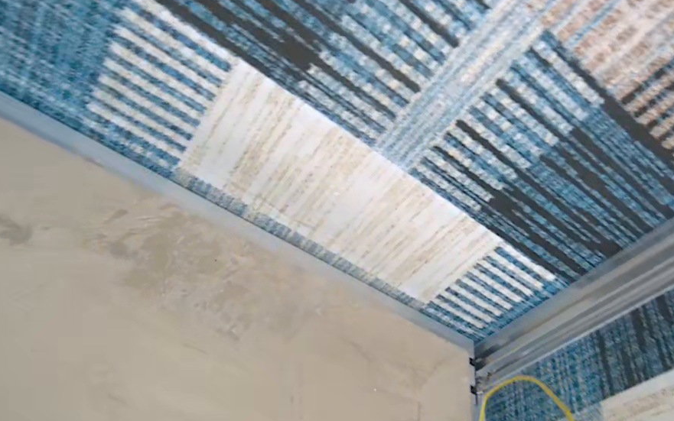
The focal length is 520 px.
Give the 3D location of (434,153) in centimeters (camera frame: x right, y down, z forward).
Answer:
(7.7, -4.0, 39.7)

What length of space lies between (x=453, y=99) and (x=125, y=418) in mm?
280

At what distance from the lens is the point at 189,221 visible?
1.334 ft

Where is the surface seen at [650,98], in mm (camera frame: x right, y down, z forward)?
(219, -73, 337)

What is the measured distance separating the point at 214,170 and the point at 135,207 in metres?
0.071

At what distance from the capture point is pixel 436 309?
0.513 meters

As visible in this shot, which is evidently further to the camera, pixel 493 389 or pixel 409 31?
pixel 493 389

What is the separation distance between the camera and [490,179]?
0.403 meters

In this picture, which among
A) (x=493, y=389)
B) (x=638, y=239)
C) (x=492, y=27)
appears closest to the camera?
(x=492, y=27)

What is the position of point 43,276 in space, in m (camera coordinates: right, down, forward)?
(-0.168, 0.038, 0.332)

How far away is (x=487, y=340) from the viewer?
0.527m

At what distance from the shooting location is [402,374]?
1.432 feet

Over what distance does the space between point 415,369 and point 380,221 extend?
12.7cm

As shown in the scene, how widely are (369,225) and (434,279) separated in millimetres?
87

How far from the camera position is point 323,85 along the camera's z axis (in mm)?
375

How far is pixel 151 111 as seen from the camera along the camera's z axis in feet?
1.348

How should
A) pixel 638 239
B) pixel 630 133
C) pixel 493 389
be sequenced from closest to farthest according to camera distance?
pixel 630 133, pixel 638 239, pixel 493 389

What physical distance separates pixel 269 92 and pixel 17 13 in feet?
0.523

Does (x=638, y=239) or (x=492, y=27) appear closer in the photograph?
(x=492, y=27)

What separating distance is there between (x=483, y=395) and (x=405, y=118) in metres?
0.293

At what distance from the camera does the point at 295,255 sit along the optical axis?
448mm

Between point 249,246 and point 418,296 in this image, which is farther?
point 418,296

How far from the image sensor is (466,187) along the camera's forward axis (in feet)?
1.349
